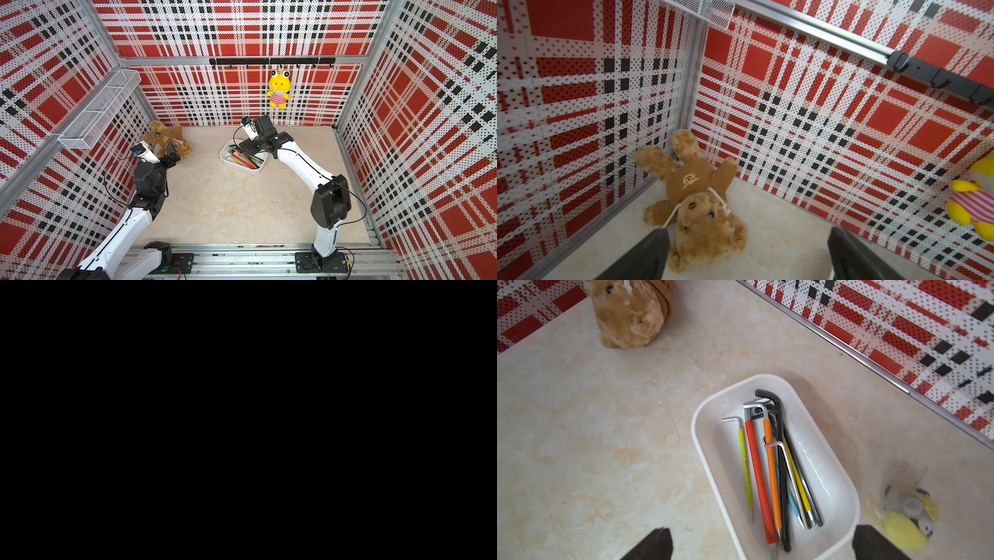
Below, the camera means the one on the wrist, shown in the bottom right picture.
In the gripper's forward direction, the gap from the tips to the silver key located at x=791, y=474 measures 196 millimeters.
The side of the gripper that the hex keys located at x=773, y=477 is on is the right.
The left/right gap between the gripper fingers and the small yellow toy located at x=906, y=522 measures 198 millimeters to the right.
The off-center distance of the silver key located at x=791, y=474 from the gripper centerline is 50 millimeters to the right.
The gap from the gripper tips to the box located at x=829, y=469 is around 246 millimeters.
